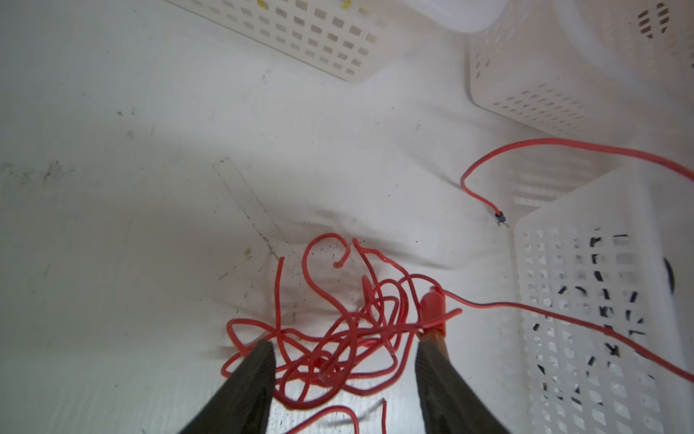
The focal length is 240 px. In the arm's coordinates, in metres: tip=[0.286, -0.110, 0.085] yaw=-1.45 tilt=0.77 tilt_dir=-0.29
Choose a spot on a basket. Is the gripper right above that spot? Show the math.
Basket: pixel (345, 37)
Going straight down, the gripper lands at: (303, 322)
Gap right in the picture ~ 0.007 m
Gap up in the picture ~ 0.159 m
Picture right, in the arm's axes = (cos(yaw), sin(yaw)) = (cos(-1.45), sin(-1.45)) = (0.121, -0.993)
Picture up, in the arm's axes = (-sin(yaw), cos(yaw)) = (0.993, 0.121)
Move = gap right * picture right + gap up * picture up = 0.007 * (0.121, -0.993) + 0.159 * (0.993, 0.121) = (0.159, 0.012) m
Goal = tip + move = (0.286, -0.110) + (0.159, 0.012) = (0.445, -0.098) m
Distance to move = sqrt(0.159**2 + 0.012**2) = 0.159 m
Lined up (within 0.02 m)? 0.159 >= 0.02, so no
